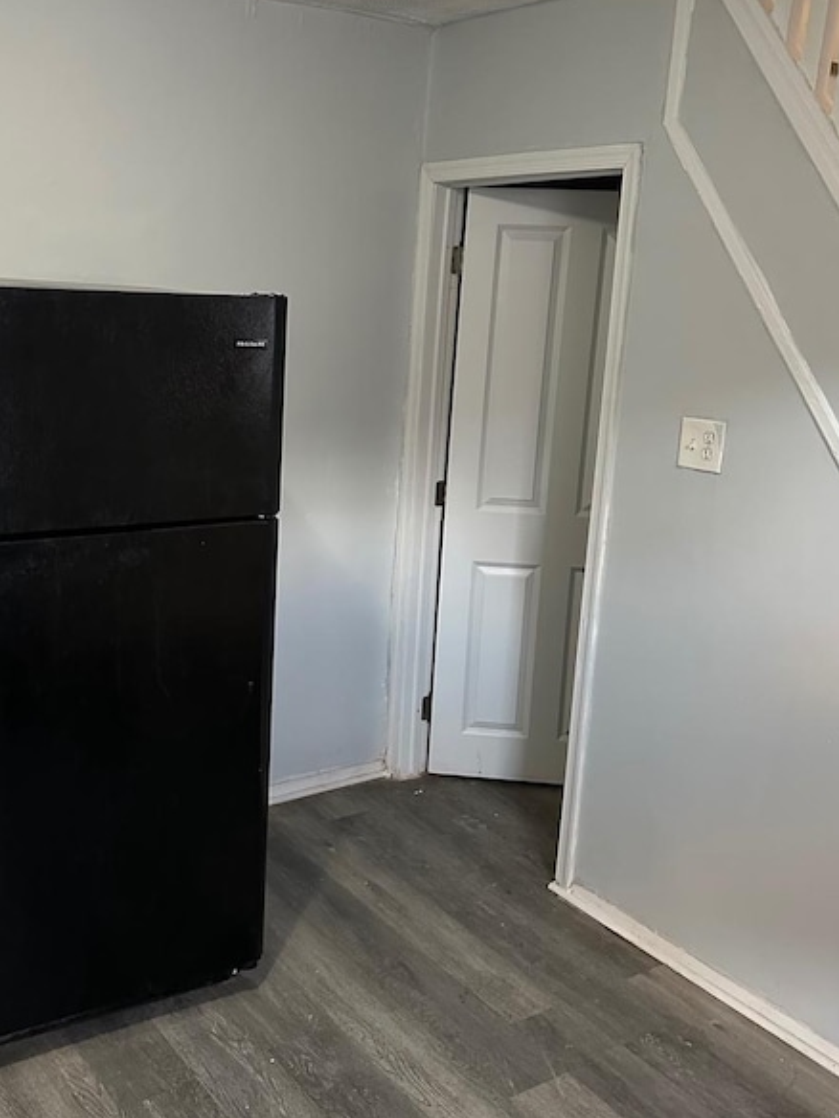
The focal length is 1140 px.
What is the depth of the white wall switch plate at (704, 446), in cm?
260.7
